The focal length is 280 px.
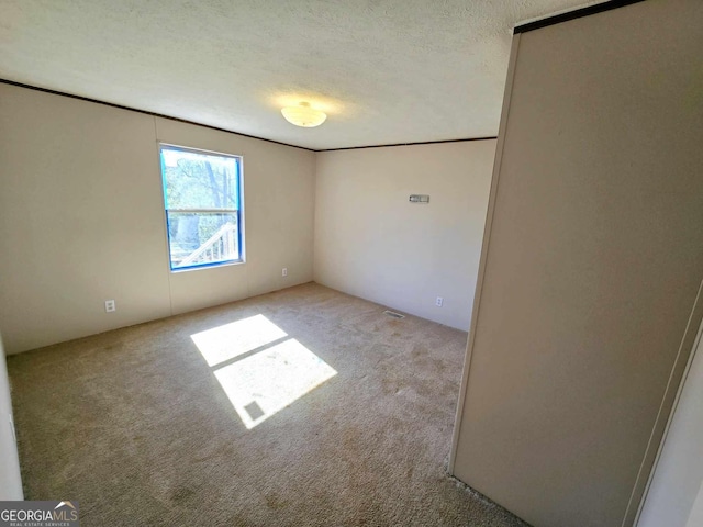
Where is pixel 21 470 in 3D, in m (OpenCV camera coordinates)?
(-1.73, 1.08, 1.47)

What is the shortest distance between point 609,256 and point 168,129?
12.6 ft

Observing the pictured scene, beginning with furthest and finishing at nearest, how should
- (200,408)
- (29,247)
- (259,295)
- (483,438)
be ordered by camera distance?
(259,295)
(29,247)
(200,408)
(483,438)

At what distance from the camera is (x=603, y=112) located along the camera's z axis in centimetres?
102

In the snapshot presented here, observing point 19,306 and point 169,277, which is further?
point 169,277

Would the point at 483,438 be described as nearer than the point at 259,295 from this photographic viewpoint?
Yes

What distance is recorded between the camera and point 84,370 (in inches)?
91.9

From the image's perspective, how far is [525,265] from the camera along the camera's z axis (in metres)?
1.24

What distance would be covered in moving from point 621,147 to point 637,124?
79mm

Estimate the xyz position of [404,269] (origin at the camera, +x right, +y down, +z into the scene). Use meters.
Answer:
(0.75, 0.08, 3.93)

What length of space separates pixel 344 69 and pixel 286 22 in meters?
0.50

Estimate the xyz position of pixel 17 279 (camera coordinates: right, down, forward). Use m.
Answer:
(-2.90, 0.14, 2.43)

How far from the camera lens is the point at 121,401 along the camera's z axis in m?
2.03

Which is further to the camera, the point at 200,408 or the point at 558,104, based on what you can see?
the point at 200,408

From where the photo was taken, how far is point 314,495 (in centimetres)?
145

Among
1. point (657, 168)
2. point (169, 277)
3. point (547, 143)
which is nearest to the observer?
point (657, 168)

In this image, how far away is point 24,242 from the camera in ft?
7.96

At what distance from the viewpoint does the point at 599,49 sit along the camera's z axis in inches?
39.4

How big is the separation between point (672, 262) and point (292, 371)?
7.92 ft

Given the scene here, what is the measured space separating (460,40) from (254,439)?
249 centimetres

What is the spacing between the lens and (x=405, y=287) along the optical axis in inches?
156

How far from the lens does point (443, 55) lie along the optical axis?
1.46 meters

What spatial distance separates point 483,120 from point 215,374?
3.22 metres
